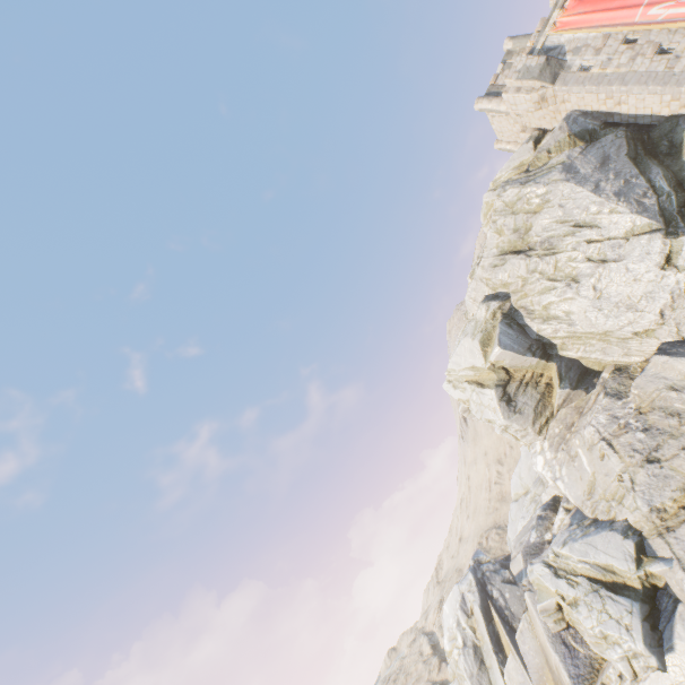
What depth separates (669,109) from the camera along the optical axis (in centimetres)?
1871

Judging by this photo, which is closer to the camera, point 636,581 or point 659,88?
point 636,581

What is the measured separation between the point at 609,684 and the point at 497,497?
111 feet

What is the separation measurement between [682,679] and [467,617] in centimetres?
1143

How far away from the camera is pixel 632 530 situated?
49.1 feet

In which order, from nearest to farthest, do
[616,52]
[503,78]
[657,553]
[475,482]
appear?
1. [657,553]
2. [616,52]
3. [503,78]
4. [475,482]

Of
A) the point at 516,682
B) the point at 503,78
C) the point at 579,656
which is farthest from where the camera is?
the point at 503,78

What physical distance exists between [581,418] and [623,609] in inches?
367

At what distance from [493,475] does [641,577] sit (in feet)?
125

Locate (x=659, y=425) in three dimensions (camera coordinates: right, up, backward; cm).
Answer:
(1424, -370, -1596)

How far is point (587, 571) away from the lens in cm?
1540

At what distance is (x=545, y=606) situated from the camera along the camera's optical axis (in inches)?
648

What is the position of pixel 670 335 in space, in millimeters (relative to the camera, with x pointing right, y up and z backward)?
(15643, 350, -16909)

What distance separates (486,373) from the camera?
25.5 meters

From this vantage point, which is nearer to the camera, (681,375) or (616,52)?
(681,375)

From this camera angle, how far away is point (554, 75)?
68.6ft

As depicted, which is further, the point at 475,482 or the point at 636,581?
the point at 475,482

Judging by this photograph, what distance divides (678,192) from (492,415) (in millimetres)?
15557

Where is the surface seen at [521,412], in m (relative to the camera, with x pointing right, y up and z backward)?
(11.82, -4.52, -23.41)

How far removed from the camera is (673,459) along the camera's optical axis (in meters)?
14.8

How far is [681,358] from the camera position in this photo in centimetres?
1584

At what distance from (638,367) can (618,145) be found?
1208 centimetres

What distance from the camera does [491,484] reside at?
49304 mm
